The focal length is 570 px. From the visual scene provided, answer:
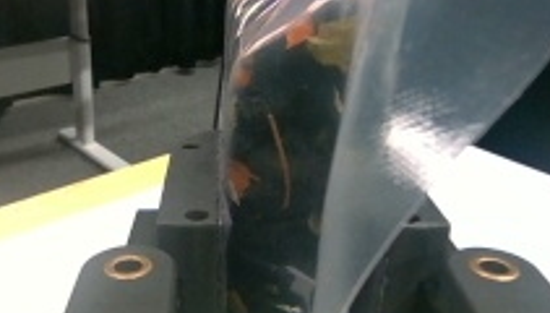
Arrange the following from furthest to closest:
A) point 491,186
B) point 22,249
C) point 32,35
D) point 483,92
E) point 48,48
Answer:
point 32,35
point 48,48
point 491,186
point 22,249
point 483,92

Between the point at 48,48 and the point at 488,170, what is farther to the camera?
the point at 48,48

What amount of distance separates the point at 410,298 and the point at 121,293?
0.043 meters

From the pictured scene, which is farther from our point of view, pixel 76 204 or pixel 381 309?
pixel 76 204

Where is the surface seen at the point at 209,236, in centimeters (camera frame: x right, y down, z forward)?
(-1.0, 1.2, 8.4)

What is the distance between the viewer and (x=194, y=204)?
90 mm

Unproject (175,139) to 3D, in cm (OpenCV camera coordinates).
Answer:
(-37.5, -6.1, 212.5)

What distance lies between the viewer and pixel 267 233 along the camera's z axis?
9.0cm

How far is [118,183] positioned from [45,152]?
1608 mm

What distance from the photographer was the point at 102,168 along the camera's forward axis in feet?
6.178

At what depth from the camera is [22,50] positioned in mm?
1742

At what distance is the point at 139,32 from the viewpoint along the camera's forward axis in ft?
8.416

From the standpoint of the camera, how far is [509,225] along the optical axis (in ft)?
1.632

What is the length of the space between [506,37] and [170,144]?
206.7cm

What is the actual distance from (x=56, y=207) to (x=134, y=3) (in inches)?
86.47

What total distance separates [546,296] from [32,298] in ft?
1.102

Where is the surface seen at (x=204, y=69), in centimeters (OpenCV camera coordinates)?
(-36.6, -44.3, 293.3)

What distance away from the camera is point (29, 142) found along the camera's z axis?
2017 mm

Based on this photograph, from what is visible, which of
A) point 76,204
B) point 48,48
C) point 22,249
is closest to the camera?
point 22,249

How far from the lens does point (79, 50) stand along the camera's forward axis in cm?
181.1

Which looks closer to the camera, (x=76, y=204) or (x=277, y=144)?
(x=277, y=144)

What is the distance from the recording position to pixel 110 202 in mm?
465

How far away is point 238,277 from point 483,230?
0.433 metres
